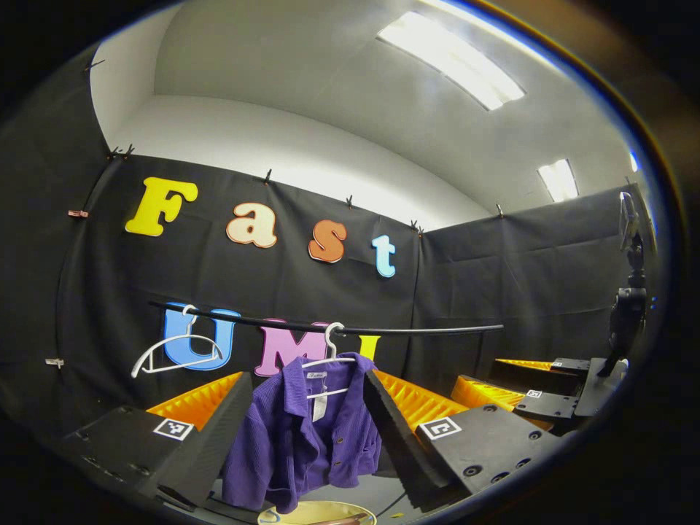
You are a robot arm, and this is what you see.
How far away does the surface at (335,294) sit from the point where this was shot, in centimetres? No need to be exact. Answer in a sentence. From the lens, the surface at (335,294) is about 108cm away.
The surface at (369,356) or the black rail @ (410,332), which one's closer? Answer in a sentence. Weighing the black rail @ (410,332) against the surface at (369,356) for camera distance, the nearer is the black rail @ (410,332).
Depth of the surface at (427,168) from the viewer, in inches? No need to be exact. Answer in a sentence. The surface at (427,168) appears at a camera distance of 106in.
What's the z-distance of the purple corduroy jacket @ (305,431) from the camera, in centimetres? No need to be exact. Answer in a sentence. Along the camera's viewing axis, the purple corduroy jacket @ (305,431) is 31cm out.
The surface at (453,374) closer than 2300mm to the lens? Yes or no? Yes
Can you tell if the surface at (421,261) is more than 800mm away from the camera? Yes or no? Yes
